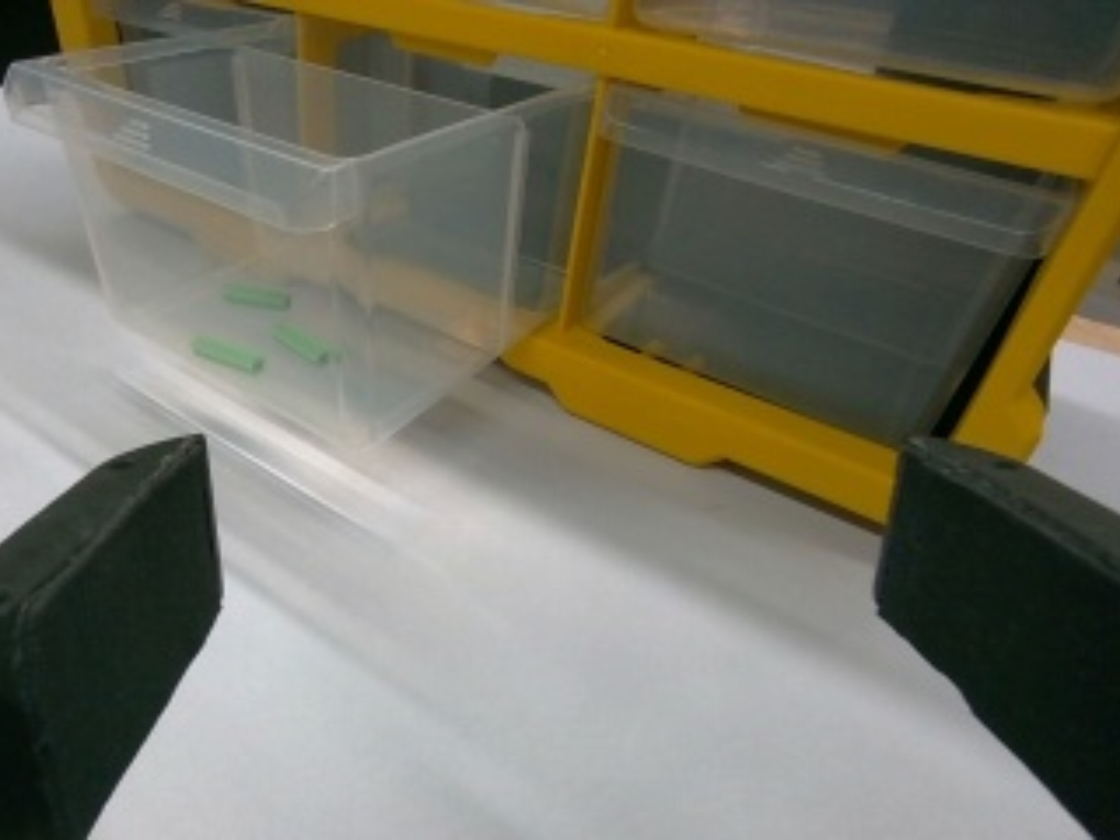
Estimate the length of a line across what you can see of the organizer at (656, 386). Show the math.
Actual span: about 11.6 cm
Edge pixels: (743, 50), (743, 467)
Span in the image = 467 - 50 = 417 px
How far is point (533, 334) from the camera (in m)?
0.259
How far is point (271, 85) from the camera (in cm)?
25.6
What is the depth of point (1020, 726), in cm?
6.8
